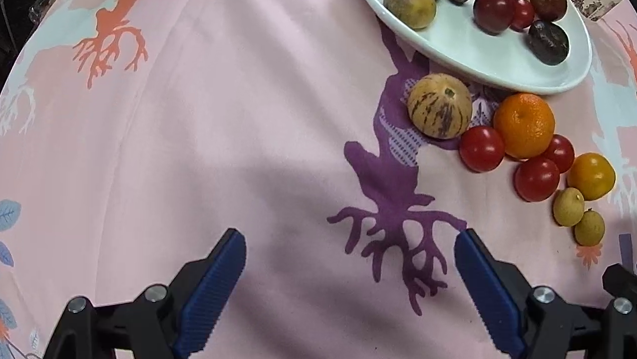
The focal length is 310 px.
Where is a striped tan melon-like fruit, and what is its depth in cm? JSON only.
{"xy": [439, 102], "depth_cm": 17.3}
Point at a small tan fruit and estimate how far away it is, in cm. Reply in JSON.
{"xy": [569, 204], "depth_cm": 17.3}
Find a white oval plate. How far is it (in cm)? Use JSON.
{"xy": [502, 60], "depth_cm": 22.9}
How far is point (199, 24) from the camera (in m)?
0.215
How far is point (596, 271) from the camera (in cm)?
17.2
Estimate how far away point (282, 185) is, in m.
0.176
